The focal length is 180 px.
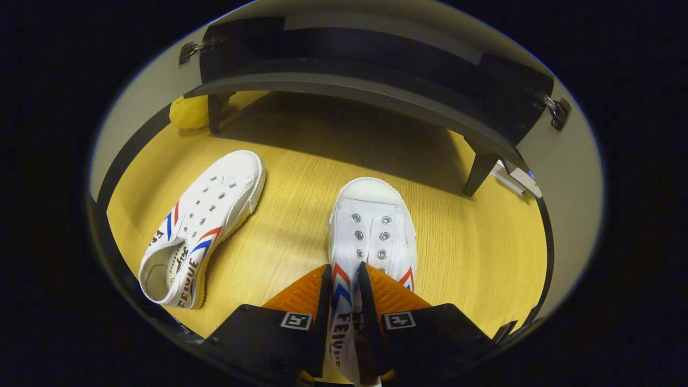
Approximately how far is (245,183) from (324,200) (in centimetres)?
8.6

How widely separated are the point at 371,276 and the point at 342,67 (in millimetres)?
276

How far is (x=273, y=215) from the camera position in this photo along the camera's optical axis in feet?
0.543

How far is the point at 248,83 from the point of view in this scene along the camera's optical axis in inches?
4.88

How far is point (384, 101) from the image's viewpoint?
12.9 cm

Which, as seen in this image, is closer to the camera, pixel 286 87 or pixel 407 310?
pixel 407 310

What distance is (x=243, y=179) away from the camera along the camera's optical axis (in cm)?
14.7

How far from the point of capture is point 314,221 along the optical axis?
0.170 m

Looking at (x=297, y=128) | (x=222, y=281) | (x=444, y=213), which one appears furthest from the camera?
(x=297, y=128)

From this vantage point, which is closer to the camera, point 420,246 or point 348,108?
point 420,246

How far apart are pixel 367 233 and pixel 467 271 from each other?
0.159m

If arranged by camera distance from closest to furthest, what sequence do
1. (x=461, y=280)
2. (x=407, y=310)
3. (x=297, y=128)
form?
(x=407, y=310) → (x=461, y=280) → (x=297, y=128)

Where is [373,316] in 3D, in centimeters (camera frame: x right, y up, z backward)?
(1.5, -7.1, -6.9)

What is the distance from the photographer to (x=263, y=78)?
128 millimetres

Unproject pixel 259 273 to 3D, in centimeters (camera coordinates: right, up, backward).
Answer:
(-7.9, -8.0, -13.1)

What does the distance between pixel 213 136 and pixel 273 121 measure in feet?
0.377

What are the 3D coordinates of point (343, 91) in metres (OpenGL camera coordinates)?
(-0.002, 0.109, -0.128)

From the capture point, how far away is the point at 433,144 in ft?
0.968

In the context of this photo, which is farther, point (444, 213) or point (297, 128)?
point (297, 128)

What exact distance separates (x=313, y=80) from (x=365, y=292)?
0.204 meters

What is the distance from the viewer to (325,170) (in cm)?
20.9

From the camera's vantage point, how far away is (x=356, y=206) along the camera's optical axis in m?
0.148

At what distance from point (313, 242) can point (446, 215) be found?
175mm
